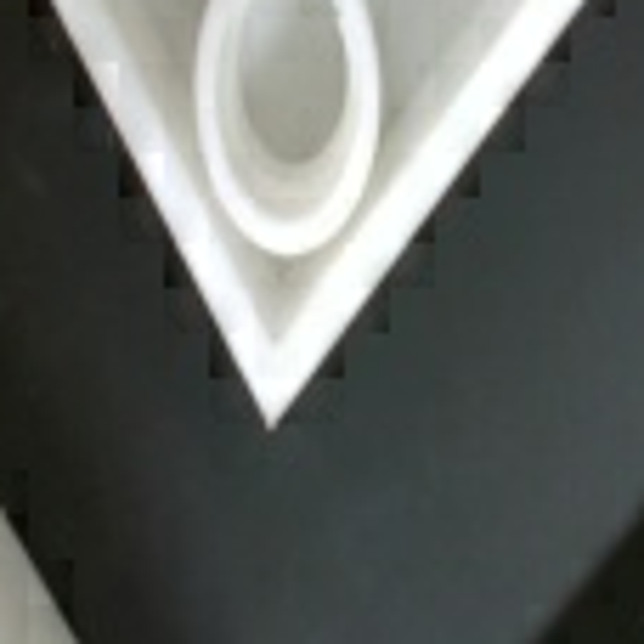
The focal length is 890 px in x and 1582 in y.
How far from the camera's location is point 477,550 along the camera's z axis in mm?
203

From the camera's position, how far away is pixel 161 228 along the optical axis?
7.41 inches

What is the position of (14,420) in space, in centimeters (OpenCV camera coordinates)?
(-6.6, 1.2, 19.5)

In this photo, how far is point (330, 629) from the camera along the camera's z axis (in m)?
0.205

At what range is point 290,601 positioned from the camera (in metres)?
0.203

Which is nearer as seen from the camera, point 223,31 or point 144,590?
point 223,31

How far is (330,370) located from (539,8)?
0.065m

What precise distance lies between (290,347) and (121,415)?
0.050m

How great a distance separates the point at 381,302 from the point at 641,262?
57 millimetres

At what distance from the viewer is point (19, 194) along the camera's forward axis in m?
0.187

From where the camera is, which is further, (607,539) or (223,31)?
(607,539)

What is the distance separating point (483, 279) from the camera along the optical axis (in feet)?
0.627

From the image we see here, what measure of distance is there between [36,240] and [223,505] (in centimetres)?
5.1

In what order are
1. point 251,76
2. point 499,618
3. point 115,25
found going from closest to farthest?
point 115,25
point 251,76
point 499,618

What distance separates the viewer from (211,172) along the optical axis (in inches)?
6.27

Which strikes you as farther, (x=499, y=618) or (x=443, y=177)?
(x=499, y=618)

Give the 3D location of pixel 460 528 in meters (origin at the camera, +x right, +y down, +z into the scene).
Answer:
(0.031, 0.026, 0.201)

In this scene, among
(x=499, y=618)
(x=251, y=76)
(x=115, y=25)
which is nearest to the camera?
(x=115, y=25)

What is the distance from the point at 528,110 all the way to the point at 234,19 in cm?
6.4

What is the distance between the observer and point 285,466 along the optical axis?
19.8 centimetres

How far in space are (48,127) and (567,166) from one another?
0.108 metres

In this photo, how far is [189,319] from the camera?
7.55 inches

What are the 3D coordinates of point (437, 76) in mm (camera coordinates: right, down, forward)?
(23, -28, 177)
